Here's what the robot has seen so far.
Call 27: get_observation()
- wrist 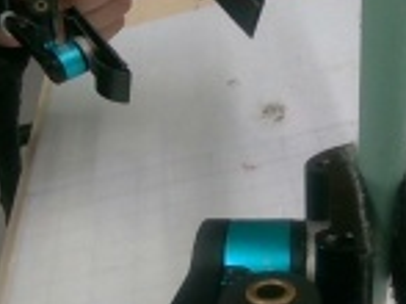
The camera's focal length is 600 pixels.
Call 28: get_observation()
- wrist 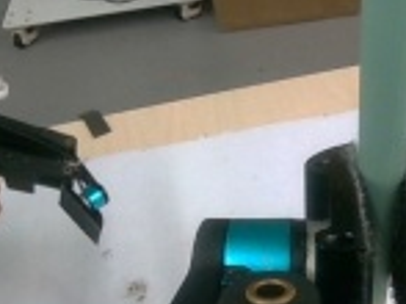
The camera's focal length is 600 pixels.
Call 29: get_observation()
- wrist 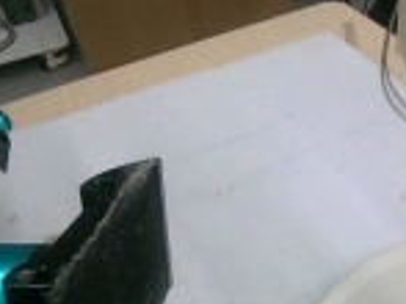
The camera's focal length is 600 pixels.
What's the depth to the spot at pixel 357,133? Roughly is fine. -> Its depth is about 0.51 meters.
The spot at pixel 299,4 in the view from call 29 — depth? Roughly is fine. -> Estimated at 2.22 meters.
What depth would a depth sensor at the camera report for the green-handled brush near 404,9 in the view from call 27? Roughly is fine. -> About 0.07 meters from the camera.
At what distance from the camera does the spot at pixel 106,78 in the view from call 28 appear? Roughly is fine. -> Estimated at 1.92 meters.
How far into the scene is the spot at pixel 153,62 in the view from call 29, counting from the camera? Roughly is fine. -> I'd say 0.71 meters.
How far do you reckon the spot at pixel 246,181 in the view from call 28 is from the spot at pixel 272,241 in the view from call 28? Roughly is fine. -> Just about 0.49 meters.
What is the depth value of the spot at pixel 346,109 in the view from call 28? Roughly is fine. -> 0.65 meters, roughly.
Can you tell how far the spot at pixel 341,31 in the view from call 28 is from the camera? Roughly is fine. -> Roughly 1.92 meters.
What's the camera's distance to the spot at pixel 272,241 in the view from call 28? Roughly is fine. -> Close to 0.08 meters.
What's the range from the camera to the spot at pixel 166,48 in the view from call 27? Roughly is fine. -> Somewhere near 0.52 meters.
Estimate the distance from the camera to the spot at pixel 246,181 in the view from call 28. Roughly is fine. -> Somewhere near 0.57 meters.
